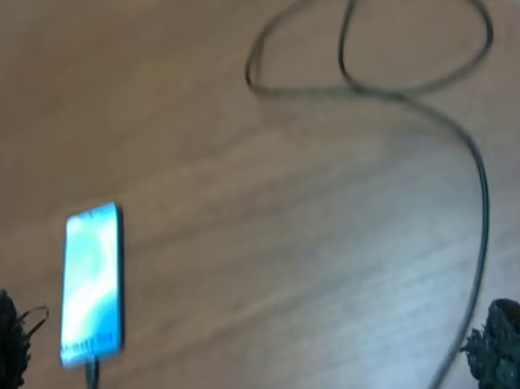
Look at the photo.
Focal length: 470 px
> Give me the side offset to the phone seen at (92,290), measured from the fingertips. A rough figure will do.
0.18 m left.
> Along the gripper's pointing direction, how far is the fingertip plane from the phone seen at (92,290)? A rough figure will do.
About 0.31 m.
